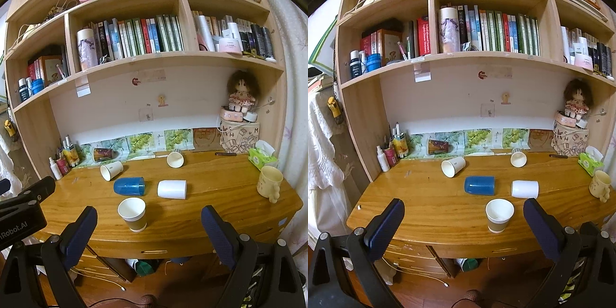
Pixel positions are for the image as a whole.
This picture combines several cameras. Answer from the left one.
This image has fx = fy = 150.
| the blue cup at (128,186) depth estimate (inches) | 18.8 |
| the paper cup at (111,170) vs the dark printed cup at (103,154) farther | dark printed cup |
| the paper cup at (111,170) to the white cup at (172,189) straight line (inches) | 11.0 |
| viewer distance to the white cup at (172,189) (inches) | 17.4 |
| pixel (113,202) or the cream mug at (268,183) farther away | pixel (113,202) |
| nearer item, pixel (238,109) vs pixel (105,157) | pixel (238,109) |
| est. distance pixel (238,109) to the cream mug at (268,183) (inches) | 15.8 |
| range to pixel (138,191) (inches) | 18.6 |
